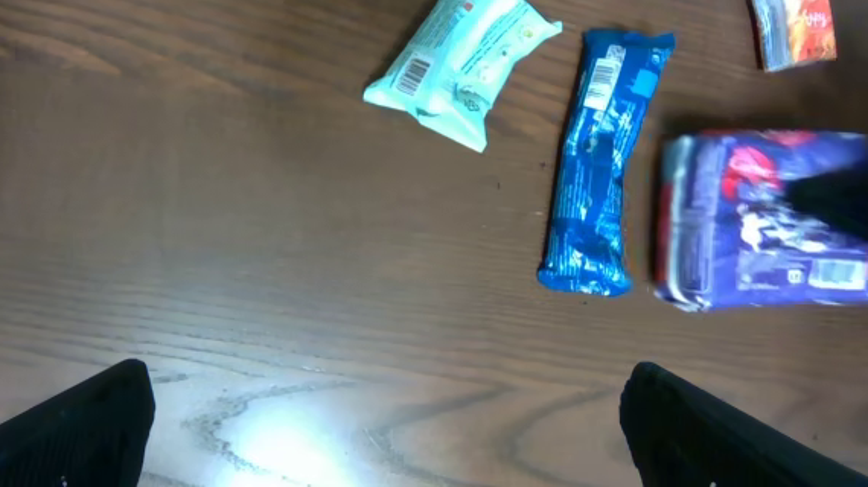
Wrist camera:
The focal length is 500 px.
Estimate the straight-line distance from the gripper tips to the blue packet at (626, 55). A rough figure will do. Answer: 0.33 m from the fingertips.
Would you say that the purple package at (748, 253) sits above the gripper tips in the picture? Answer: Yes.
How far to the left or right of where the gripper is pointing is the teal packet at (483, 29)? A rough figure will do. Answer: 0.06 m right, more or less.
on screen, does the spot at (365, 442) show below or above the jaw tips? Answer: The spot at (365, 442) appears below the jaw tips in the frame.
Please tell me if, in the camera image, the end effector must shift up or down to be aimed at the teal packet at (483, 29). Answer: Up in the wrist-cam view.
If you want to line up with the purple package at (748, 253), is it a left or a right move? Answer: From what I can see, right.
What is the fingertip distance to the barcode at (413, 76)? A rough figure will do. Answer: It measures 0.25 m.
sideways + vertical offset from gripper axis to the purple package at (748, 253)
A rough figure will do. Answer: Move the gripper 0.25 m right and 0.10 m down.
